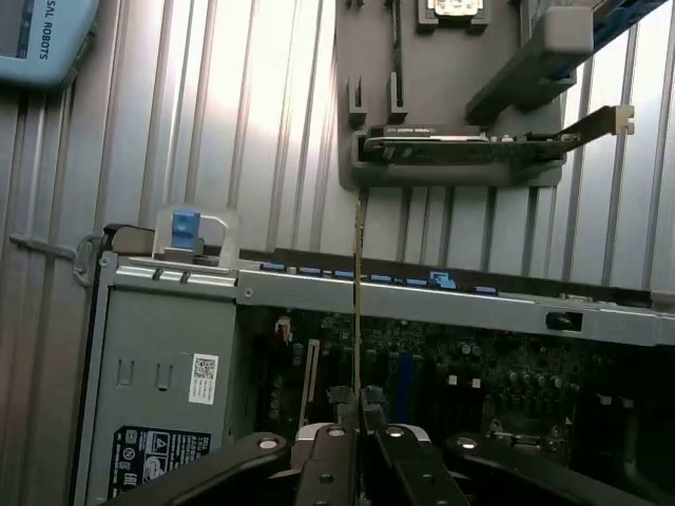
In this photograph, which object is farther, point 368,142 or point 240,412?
point 368,142

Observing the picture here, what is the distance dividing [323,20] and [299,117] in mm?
94

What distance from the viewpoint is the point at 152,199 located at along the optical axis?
372 millimetres

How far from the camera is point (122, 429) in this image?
0.215 m

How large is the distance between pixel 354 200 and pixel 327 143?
0.058 meters

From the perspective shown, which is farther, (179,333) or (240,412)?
(240,412)

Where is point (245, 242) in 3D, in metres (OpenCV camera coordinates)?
(-0.082, -0.014, 0.375)

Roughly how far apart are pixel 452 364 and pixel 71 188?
376 millimetres

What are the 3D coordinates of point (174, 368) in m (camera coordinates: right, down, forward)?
(-0.085, 0.058, 0.216)

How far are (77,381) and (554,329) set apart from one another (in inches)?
15.04

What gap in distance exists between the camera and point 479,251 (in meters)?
0.386

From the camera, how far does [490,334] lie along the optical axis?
1.212 ft

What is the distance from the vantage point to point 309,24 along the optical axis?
38.0 cm

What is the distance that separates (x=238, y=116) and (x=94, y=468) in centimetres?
29.2

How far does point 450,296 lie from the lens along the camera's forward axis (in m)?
0.216

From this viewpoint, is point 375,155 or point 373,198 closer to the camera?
point 375,155

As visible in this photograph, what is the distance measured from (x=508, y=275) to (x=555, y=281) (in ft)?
0.140

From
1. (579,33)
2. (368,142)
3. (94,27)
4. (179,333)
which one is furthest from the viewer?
(94,27)

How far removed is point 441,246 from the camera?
38.5 cm

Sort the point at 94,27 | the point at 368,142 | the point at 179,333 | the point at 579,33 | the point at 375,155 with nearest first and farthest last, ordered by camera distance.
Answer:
1. the point at 179,333
2. the point at 579,33
3. the point at 368,142
4. the point at 375,155
5. the point at 94,27

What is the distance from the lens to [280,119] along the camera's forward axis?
14.90 inches

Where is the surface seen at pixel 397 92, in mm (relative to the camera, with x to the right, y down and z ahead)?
(53, -144, 360)

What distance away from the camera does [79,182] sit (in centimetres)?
37.0
